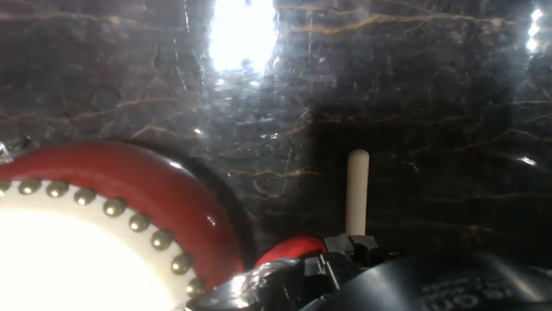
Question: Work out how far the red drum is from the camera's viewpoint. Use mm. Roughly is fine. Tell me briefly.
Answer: Close to 178 millimetres.

